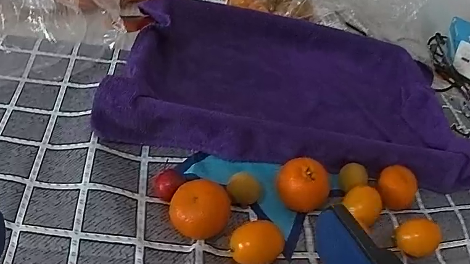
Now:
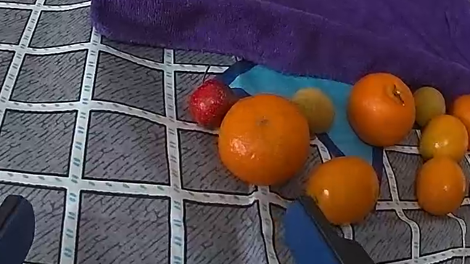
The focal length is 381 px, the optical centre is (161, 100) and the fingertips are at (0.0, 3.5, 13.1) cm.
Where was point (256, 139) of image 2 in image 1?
[190, 209]
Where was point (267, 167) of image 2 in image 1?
[199, 228]
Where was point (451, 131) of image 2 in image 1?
[364, 198]
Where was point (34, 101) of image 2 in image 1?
[52, 182]
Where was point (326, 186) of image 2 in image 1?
[242, 241]
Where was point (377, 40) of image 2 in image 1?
[302, 132]
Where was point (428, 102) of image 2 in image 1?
[352, 175]
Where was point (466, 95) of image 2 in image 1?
[392, 165]
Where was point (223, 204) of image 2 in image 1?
[171, 250]
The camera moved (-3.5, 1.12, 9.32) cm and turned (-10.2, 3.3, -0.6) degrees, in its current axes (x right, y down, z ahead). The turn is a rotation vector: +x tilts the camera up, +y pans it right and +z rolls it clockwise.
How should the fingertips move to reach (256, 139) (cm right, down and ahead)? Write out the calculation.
Same point in image 1: (190, 209)
Lens distortion: small
Without the rotation = (190, 209) rotated by (10.2, -3.3, 0.6) degrees = (167, 138)
Parallax in x = 167 − 256 = -89 px
Pixels from centre = 167 − 161 = 6 px
Depth = (focal length × move right − pixels from centre × move ahead) / parallax = (381 × (-3.5) − 6 × 9.32) / (-89) = (-1333.5 − 55.92) / (-89) = -1389.42 / (-89) = 15.6 cm
Right of the camera = (x − centre x) × depth / focal length = (256 − 161) × 15.6 / 381 = 3.9 cm
Down from the camera = (y − centre y) × depth / focal length = (139 − 100) × 15.6 / 381 = 1.6 cm
Offset = (right, down, depth) − fingertips = (3.9, 1.6, 15.6) − (0.0, 3.5, 13.1) = (3.9, -1.9, 2.5) cm
Is that point where the fingertips would close? no
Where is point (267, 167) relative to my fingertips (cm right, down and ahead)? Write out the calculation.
Same point in image 1: (199, 228)
Lens distortion: small
Without the rotation = (199, 228) rotated by (10.2, -3.3, 0.6) degrees = (175, 156)
Parallax in x = 175 − 267 = -92 px
Pixels from centre = 175 − 161 = 14 px
Depth = (focal length × move right − pixels from centre × move ahead) / parallax = (381 × (-3.5) − 14 × 9.32) / (-92) = (-1333.5 − 130.48) / (-92) = -1463.98 / (-92) = 15.9 cm
Right of the camera ≈ 4.6 cm
Down from the camera ≈ 2.9 cm
Offset = (right, down, depth) − fingertips = (4.6, 2.9, 15.9) − (0.0, 3.5, 13.1) = (4.6, -0.6, 2.8) cm
Is that point where the fingertips would close? no
